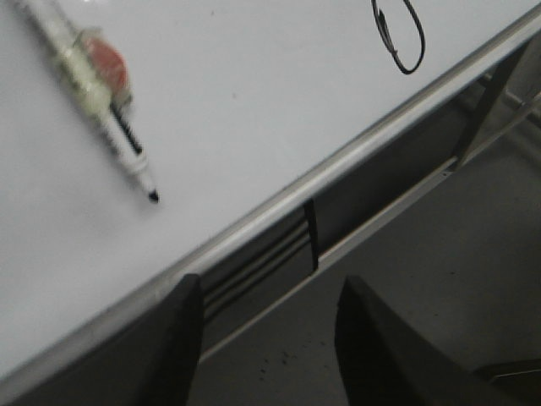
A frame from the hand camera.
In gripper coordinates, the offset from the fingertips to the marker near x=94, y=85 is 80 mm to the left, 47 mm up and 102 mm forward.
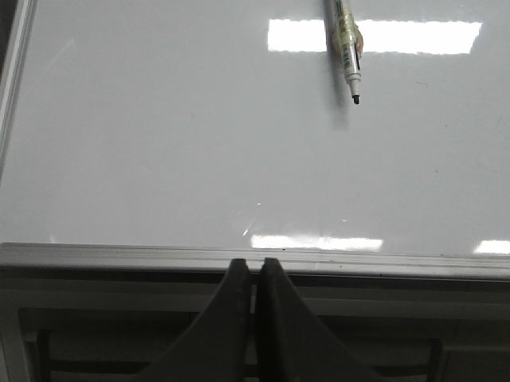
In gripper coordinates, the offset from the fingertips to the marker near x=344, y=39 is 84 mm to the right, 62 mm up and 277 mm forward.
